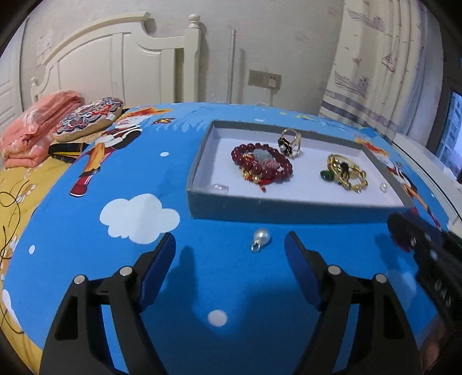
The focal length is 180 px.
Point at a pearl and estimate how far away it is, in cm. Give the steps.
Location: (262, 236)
Edge pixels: (258, 251), (263, 228)
Size in the image = √((263 − 258)² + (251 − 228)²) = 24 px
Actual size ≈ 1.9 cm
Distance = focal length × actual size / size in the image = 180 × 1.9 / 24 = 14.2 cm
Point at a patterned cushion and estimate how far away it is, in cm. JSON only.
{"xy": [89, 119], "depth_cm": 48.8}
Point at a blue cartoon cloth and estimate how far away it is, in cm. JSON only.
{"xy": [230, 310], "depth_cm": 9.9}
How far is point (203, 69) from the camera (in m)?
0.778
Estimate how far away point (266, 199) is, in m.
0.138
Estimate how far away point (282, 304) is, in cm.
10.3
